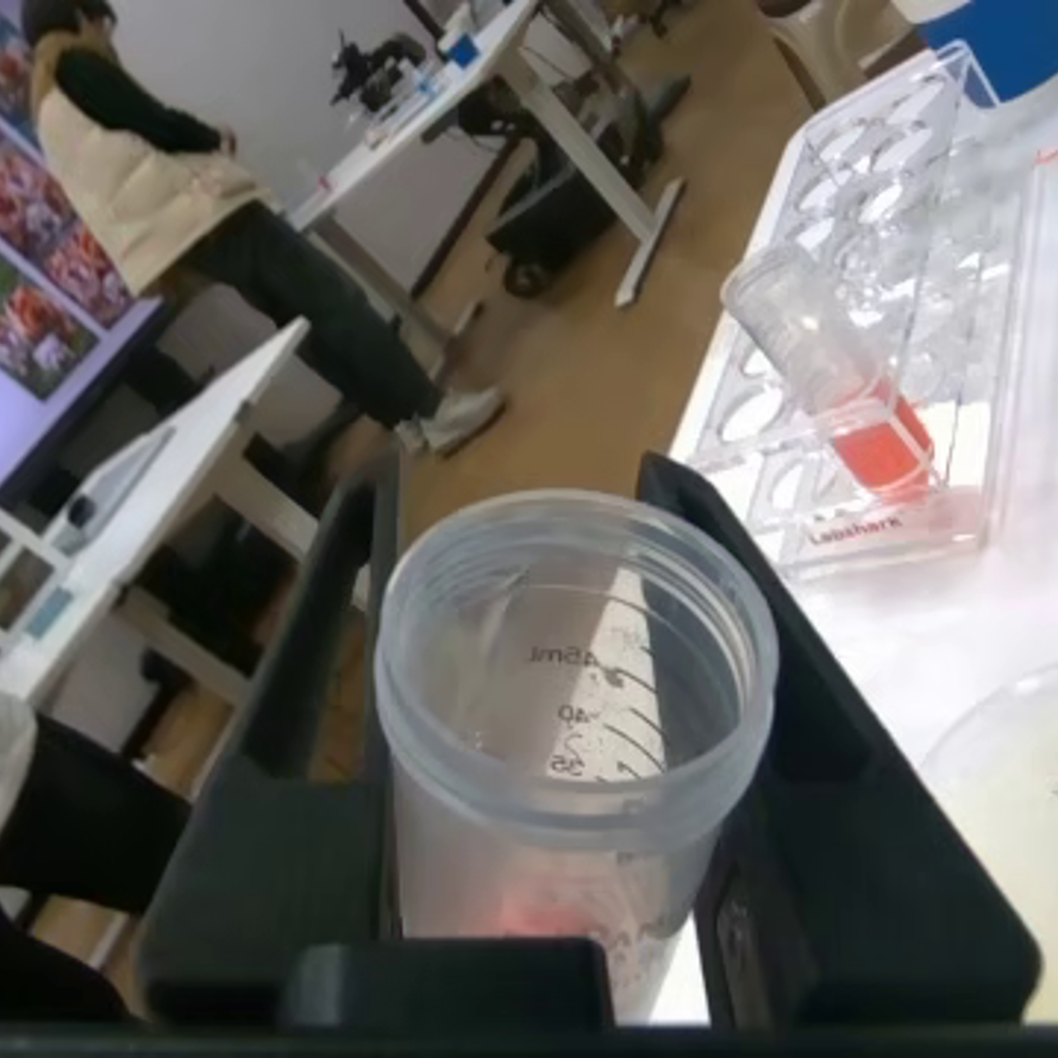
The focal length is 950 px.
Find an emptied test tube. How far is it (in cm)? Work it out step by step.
Location: (783, 298)
Endpoints: (796, 402), (869, 347)
Size in the image = √((869 - 796)² + (402 - 347)²) = 91 px
Physical size ≈ 3.0 cm
Depth = focal length × physical size / size in the image = 950 × 3.0 / 91 = 31.3 cm
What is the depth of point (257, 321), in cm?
376.9
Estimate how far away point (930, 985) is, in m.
0.076
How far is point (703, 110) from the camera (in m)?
3.168
